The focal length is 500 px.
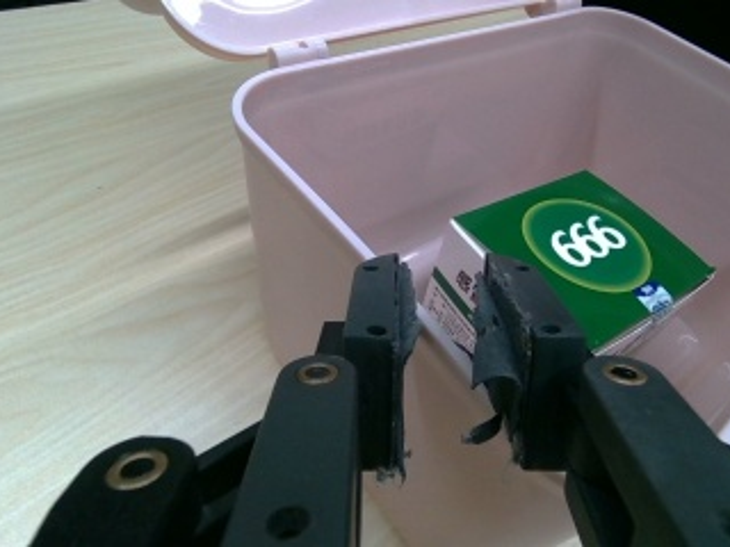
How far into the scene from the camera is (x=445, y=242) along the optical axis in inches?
7.74

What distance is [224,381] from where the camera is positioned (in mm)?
227

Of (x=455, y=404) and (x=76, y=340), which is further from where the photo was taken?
(x=76, y=340)

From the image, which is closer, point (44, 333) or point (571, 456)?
point (571, 456)

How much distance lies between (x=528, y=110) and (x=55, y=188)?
26.9 cm

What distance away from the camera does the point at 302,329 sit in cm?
18.8

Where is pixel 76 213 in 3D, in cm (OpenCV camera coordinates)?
(-15.9, -3.4, 28.6)

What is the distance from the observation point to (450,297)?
20.6cm

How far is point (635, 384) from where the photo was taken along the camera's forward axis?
0.065m

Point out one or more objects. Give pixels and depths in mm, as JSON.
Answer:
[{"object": "carton", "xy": [589, 254], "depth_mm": 190}, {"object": "wall", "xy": [309, 229], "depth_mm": 135}]

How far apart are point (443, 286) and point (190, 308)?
0.418ft

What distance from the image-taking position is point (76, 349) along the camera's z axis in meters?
0.231

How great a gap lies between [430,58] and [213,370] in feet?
0.547

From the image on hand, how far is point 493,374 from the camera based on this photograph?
81 millimetres

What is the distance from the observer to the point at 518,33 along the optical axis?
8.72 inches

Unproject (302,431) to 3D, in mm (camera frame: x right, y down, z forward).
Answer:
(-7, 19, 60)

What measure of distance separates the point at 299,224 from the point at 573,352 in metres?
0.087

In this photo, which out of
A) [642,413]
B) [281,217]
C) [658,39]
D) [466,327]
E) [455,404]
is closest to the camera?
[642,413]
